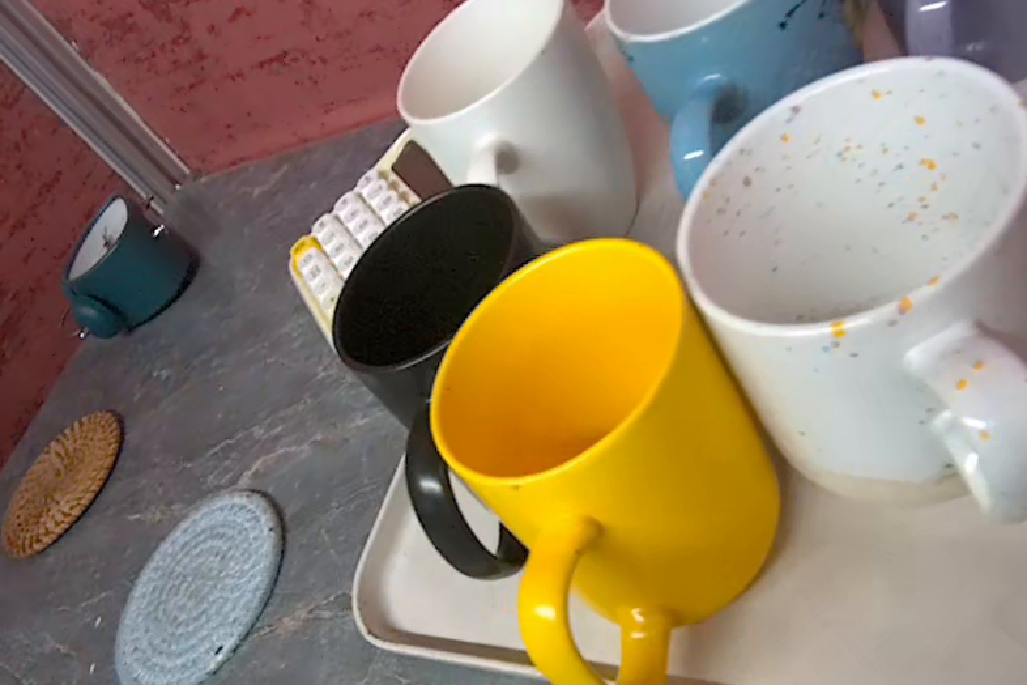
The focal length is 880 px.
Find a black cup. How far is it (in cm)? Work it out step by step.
Position in the image: (456, 245)
Endpoints: (425, 532), (438, 195)
Size in the image = sqrt((438 - 425)^2 + (532 - 195)^2) = 337 px
Physical size ≈ 12.5 cm
Distance = focal length * physical size / size in the image = 880 * 12.5 / 337 = 32.6 cm
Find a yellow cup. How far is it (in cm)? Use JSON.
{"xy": [553, 375], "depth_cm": 29.3}
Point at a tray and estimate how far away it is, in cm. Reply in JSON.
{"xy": [919, 626], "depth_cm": 25.6}
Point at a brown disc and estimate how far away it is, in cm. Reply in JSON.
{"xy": [64, 479], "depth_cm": 59.5}
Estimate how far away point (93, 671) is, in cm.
47.1
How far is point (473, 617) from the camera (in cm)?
34.8
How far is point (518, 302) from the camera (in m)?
0.279
